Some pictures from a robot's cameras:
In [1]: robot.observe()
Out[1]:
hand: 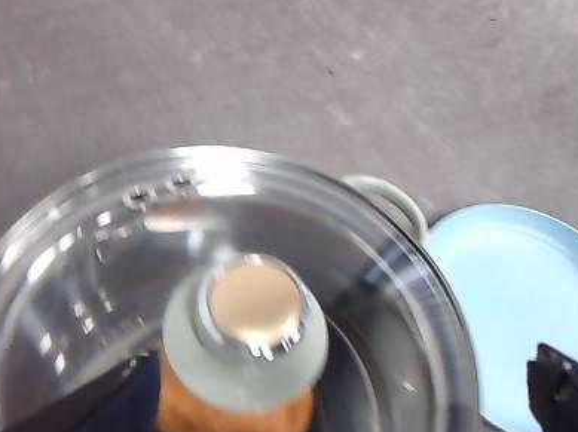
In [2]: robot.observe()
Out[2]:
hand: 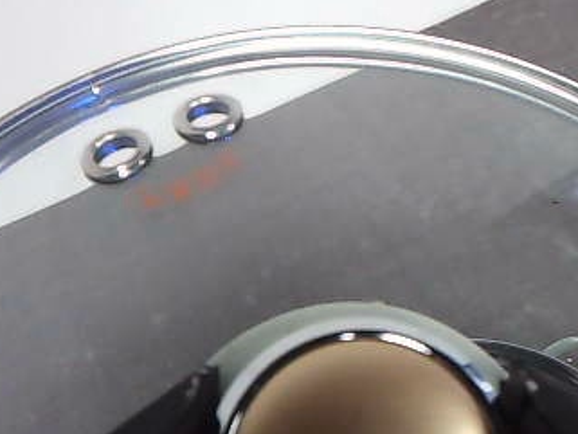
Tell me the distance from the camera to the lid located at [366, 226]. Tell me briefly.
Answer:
Estimated at 30 inches.
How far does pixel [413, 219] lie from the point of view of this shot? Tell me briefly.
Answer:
Depth: 30 inches.
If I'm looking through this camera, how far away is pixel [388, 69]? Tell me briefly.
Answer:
Its depth is about 9 inches.
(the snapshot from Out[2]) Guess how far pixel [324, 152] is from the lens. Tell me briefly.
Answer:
33 inches from the camera.
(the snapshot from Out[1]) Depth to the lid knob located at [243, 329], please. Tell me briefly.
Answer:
Estimated at 11 inches.
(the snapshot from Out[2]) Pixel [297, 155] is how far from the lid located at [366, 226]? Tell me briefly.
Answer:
Just about 5 inches.
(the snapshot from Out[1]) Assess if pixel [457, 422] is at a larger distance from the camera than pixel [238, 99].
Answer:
No.
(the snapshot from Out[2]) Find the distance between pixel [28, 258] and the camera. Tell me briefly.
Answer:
32 inches or so.
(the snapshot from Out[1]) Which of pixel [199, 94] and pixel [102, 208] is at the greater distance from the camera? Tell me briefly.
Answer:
Pixel [199, 94] is farther.
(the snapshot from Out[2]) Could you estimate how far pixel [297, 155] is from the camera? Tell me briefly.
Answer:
Pixel [297, 155] sits about 33 inches away.
